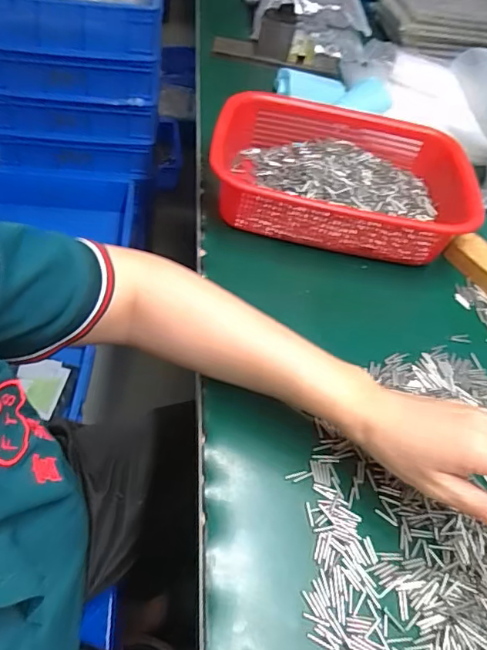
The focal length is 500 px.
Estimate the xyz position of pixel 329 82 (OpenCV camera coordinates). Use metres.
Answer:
(0.132, -0.379, 0.794)

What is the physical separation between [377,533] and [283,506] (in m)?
0.070

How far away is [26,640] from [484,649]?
28.1 cm

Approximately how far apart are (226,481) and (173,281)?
0.154 meters

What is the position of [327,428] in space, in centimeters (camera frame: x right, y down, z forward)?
(6.8, 8.5, 42.9)

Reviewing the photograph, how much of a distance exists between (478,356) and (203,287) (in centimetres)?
29.4

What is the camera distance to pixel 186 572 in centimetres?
69.1

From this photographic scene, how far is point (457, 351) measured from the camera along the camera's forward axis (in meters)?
0.511

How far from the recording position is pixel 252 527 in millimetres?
365

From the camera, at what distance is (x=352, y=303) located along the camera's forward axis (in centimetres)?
53.3

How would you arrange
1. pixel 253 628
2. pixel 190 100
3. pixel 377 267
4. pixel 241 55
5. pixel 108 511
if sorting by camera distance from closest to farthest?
pixel 253 628, pixel 108 511, pixel 377 267, pixel 241 55, pixel 190 100

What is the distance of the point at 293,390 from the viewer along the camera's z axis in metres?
0.371

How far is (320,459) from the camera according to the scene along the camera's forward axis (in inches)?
16.14

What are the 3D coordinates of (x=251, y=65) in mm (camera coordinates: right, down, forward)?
(11, -422, 814)

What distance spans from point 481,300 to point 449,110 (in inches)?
16.47

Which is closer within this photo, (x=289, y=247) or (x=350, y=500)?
(x=350, y=500)

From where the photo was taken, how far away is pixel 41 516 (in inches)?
10.43

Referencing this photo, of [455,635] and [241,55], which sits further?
[241,55]

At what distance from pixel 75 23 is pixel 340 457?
3.328ft

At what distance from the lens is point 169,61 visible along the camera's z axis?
2.254 metres

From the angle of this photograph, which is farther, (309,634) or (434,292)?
(434,292)

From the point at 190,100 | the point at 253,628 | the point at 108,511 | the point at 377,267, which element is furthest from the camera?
the point at 190,100

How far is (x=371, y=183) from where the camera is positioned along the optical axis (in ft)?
1.946
